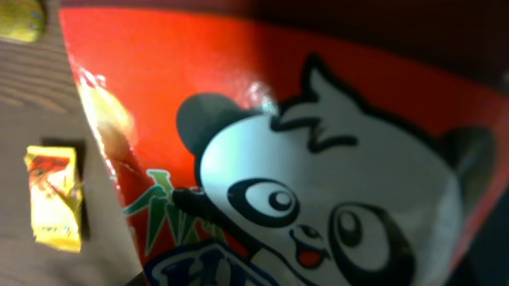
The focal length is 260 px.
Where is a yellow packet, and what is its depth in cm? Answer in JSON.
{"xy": [50, 161], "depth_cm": 29.1}
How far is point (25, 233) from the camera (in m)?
0.343
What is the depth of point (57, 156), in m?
0.292
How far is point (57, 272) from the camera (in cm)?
34.4
